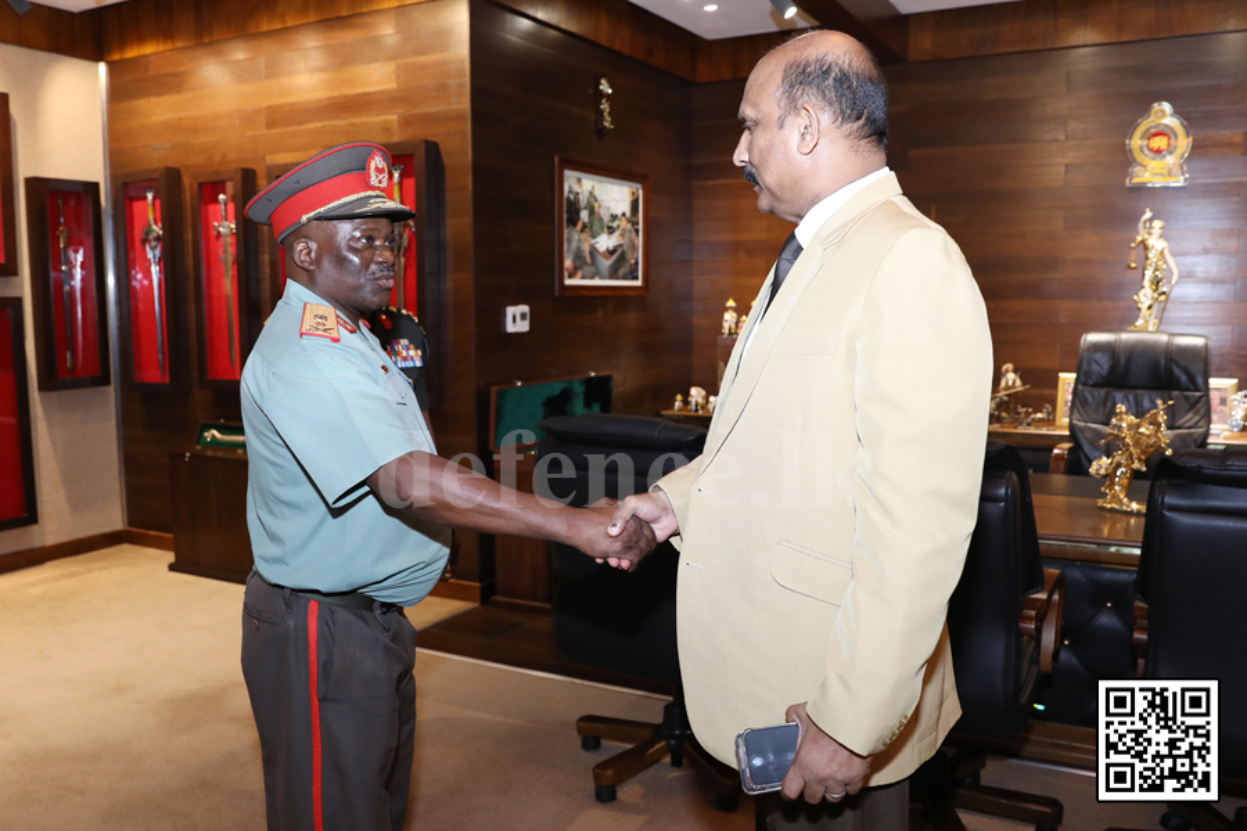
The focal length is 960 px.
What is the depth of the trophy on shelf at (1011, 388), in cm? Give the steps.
Edge pixels: (1013, 364), (992, 421)
True size ≈ 35.6 cm
Size in the image = √((1013 - 992)² + (421 - 364)²) = 61 px
Depth = focal length × true size / size in the image = 960 × 35.6 / 61 = 560.3 cm
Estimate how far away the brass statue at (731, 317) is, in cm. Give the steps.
Edge pixels: (732, 298), (729, 336)
True size ≈ 24.1 cm
Size in the image = √((732 - 729)² + (336 - 298)²) = 38 px
Depth = focal length × true size / size in the image = 960 × 24.1 / 38 = 608.8 cm
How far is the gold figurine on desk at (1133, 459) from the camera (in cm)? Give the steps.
Edge pixels: (1156, 400), (1108, 510)
True size ≈ 37.9 cm
Size in the image = √((1156 - 1108)² + (510 - 400)²) = 120 px
Depth = focal length × true size / size in the image = 960 × 37.9 / 120 = 303.2 cm
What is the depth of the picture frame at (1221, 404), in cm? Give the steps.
Edge pixels: (1221, 378), (1220, 431)
True size ≈ 29.0 cm
Size in the image = √((1221 - 1220)² + (431 - 378)²) = 53 px
Depth = focal length × true size / size in the image = 960 × 29.0 / 53 = 525.3 cm
